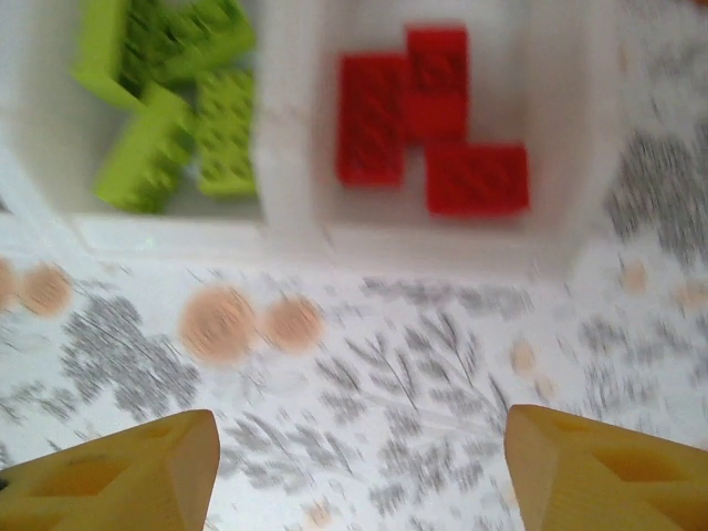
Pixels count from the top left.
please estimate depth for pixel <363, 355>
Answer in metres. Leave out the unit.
0.226
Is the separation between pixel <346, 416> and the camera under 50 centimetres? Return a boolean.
True
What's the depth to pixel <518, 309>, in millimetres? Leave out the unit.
221
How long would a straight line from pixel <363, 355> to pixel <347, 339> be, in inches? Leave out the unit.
0.5
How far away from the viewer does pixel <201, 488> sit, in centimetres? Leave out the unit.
8.6
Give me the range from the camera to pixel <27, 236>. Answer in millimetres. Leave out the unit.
208
